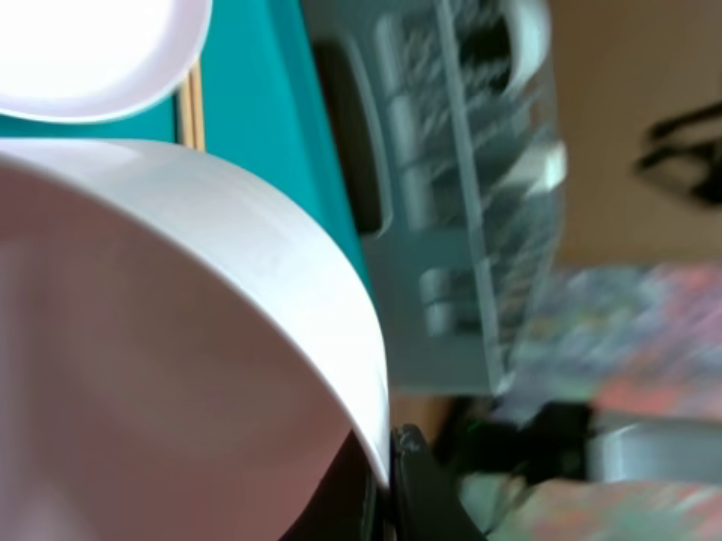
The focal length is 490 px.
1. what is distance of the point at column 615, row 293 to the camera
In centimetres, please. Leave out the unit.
109
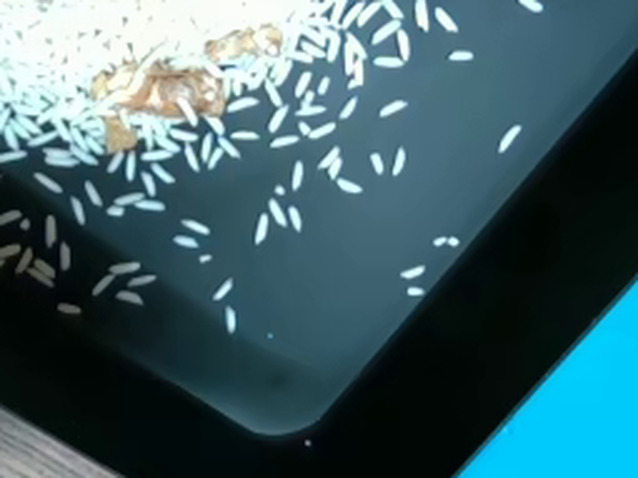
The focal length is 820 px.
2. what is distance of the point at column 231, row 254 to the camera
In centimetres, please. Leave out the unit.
19
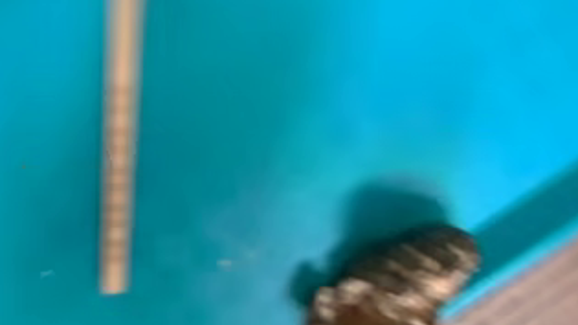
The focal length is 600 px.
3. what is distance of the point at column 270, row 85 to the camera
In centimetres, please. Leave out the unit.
20
